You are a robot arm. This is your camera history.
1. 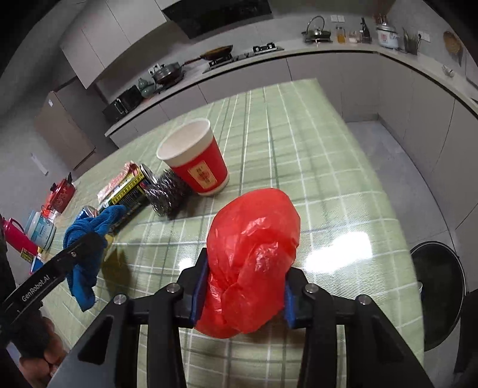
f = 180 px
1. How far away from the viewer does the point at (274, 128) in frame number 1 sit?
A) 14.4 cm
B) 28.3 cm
B
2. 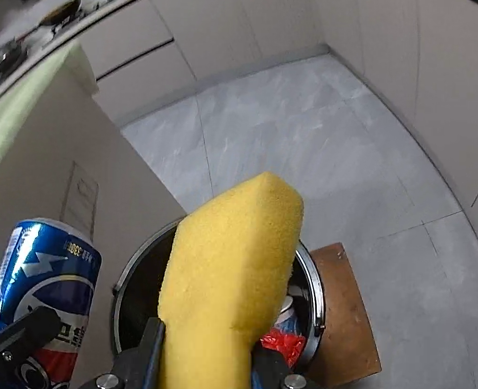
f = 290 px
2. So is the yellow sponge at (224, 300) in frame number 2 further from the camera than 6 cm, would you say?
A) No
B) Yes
B
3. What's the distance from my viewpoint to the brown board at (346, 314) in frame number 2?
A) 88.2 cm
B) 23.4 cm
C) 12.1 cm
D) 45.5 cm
D
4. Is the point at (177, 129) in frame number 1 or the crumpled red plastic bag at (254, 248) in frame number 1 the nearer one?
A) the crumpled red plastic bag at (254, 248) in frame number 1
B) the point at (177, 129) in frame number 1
A
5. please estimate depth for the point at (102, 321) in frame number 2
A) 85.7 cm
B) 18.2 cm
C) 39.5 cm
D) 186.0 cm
C
